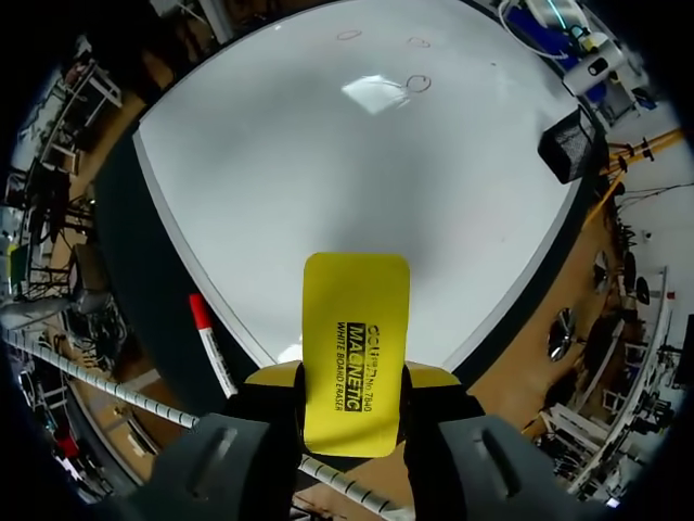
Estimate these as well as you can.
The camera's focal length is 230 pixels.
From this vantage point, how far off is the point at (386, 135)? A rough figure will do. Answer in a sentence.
By my estimate, the point at (386, 135) is 21 cm from the camera.
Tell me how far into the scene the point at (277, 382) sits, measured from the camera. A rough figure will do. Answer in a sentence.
The picture puts the point at (277, 382) at a depth of 8 cm.
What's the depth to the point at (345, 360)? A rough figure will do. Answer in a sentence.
Measured from the camera, the point at (345, 360) is 9 cm away.
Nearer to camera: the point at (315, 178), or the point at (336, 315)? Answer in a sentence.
Comparing how far the point at (315, 178) and the point at (336, 315) are from the camera, the nearer is the point at (336, 315).
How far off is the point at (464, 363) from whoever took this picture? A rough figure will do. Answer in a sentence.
The point at (464, 363) sits 21 cm from the camera.
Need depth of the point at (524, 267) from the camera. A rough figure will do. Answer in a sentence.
The picture puts the point at (524, 267) at a depth of 21 cm.
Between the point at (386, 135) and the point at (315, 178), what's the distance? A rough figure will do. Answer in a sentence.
As the crow flies, the point at (386, 135) to the point at (315, 178) is 9 cm.
